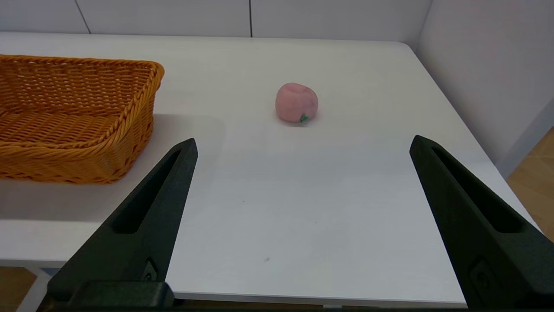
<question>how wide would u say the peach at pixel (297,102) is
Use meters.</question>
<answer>~0.062 m</answer>
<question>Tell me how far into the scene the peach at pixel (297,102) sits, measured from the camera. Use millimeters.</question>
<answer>~387 mm</answer>
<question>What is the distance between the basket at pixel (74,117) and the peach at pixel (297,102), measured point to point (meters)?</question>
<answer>~0.326 m</answer>
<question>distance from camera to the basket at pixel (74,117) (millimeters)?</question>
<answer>~407 mm</answer>
